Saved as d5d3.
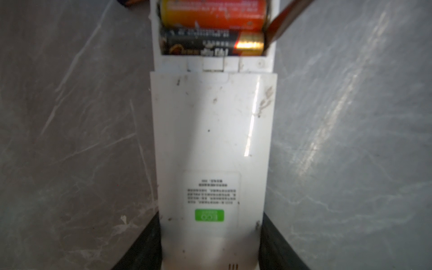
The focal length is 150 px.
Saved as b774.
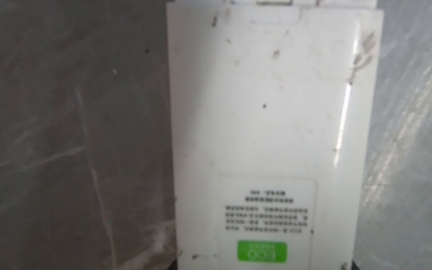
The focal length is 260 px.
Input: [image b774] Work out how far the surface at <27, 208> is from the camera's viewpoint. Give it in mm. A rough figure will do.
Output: 120
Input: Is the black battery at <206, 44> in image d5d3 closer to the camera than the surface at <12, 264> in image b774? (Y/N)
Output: Y.
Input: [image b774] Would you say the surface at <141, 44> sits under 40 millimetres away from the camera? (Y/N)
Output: N.
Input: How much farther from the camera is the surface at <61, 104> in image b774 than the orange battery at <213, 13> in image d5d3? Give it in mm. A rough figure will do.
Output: 42
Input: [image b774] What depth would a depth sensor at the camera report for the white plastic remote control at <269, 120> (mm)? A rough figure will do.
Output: 67
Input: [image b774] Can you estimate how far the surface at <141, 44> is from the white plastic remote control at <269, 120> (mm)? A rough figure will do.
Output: 51
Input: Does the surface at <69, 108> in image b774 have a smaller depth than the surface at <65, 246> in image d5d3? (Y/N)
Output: Y.
